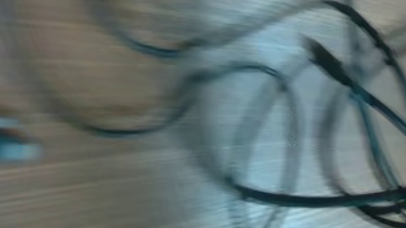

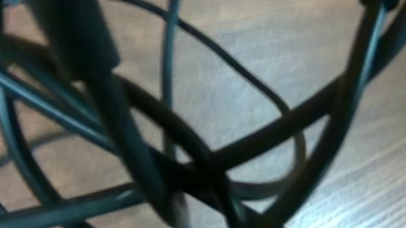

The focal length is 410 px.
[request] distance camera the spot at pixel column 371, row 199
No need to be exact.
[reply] Roughly 31 cm.
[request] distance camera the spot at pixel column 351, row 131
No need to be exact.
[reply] The camera is 30 cm from the spot at pixel column 351, row 131.
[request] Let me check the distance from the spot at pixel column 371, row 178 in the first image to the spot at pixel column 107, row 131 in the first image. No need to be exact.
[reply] Somewhere around 25 cm.
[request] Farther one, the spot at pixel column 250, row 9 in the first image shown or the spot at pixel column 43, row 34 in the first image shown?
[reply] The spot at pixel column 250, row 9 in the first image shown, by depth.
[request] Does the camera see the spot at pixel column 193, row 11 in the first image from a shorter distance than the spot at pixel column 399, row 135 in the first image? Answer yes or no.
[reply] Yes.
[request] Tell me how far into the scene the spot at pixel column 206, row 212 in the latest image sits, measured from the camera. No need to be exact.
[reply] I'd say 24 cm.
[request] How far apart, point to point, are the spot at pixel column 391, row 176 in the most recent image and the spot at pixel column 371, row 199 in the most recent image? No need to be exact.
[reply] 3 cm
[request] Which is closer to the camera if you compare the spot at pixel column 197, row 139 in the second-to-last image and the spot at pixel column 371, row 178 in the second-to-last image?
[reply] The spot at pixel column 197, row 139 in the second-to-last image, I think.
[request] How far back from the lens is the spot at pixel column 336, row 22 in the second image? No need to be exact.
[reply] Roughly 29 cm from the viewpoint.
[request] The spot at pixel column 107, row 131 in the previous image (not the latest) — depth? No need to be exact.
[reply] Estimated at 21 cm.
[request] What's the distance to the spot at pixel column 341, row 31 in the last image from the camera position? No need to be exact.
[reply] Estimated at 29 cm.
